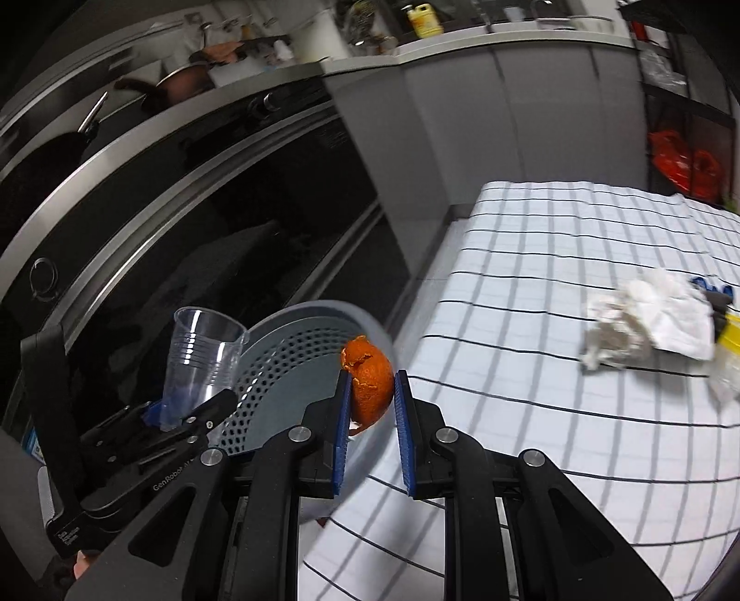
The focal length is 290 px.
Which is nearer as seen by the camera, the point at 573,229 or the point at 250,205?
the point at 573,229

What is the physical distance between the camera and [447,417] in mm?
209

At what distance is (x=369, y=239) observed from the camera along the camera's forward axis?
2.336 ft

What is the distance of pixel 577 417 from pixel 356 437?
0.557 ft

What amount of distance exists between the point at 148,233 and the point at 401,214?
69.7 cm

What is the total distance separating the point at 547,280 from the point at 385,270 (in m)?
0.555

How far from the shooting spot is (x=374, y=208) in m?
0.715

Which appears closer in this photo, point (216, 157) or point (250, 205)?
point (216, 157)

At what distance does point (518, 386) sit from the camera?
0.659ft

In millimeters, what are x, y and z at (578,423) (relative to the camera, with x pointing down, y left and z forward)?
(80, -152, 158)

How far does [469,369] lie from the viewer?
0.230 metres

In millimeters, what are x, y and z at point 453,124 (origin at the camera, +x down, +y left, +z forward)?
(-724, -307, 872)

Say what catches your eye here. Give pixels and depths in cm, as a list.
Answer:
- orange peel (369, 384): 11.9 cm

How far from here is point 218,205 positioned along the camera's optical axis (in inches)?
14.84

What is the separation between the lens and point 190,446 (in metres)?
0.114

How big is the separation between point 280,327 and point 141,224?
254 mm

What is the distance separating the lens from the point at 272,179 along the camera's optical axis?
0.449 m
